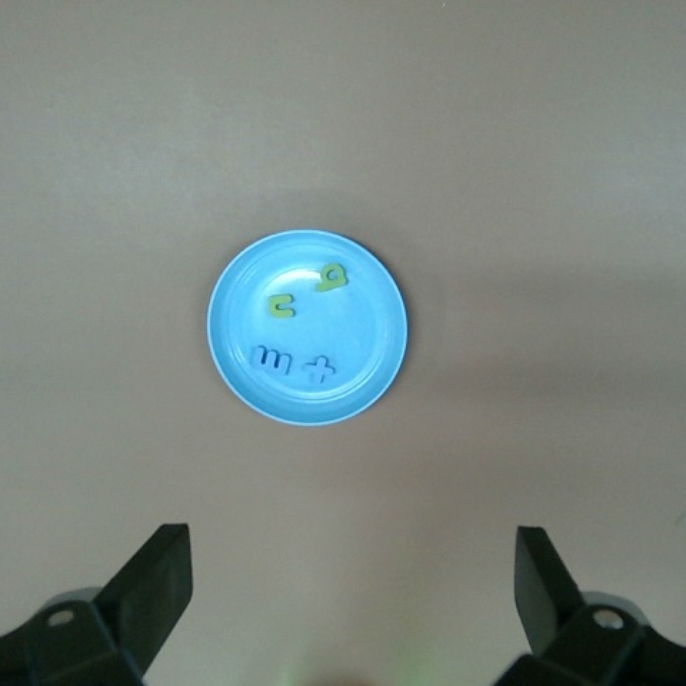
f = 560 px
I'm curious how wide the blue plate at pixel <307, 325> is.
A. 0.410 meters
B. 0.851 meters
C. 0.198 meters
C

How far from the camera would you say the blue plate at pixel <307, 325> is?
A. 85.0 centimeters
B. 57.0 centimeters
B

